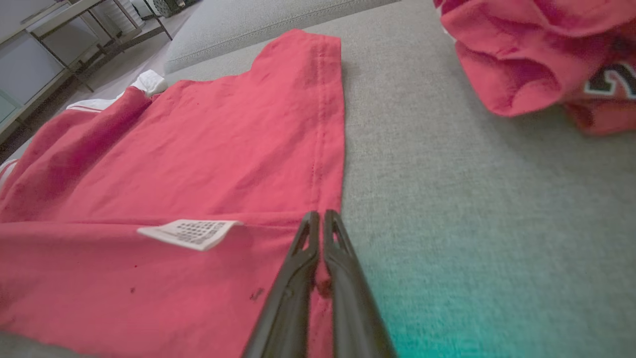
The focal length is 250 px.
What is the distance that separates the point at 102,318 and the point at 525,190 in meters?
0.226

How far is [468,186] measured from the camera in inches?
4.66

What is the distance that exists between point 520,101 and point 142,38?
2.744m

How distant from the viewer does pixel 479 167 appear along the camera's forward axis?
0.122 meters

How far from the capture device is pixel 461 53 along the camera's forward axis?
144mm

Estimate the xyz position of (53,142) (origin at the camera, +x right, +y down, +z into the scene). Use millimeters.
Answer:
(-284, -60, 249)

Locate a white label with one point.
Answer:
[189,232]

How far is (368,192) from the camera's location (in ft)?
0.431

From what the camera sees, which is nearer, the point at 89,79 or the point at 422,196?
the point at 422,196

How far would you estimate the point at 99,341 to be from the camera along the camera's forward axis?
0.121 meters

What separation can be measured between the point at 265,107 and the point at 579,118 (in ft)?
0.600

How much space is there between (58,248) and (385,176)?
0.218 meters

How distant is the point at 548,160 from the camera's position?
114 millimetres

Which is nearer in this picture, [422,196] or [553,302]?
[553,302]

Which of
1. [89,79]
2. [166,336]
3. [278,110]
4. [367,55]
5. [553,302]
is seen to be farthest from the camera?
[89,79]

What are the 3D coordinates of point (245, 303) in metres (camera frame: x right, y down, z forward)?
(-0.034, 0.049, 0.113)

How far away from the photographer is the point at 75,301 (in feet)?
0.458

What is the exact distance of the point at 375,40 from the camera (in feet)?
0.709
